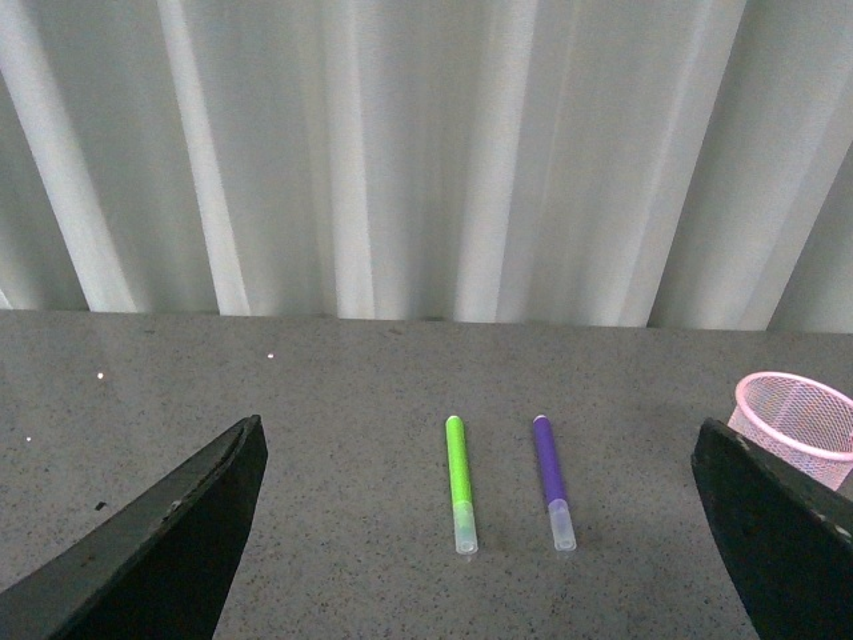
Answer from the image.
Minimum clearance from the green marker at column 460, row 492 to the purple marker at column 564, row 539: 5.7 centimetres
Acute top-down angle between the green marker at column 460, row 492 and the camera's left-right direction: 88 degrees
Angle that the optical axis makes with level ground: 30 degrees
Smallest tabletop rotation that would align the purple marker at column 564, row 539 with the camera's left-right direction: 88 degrees
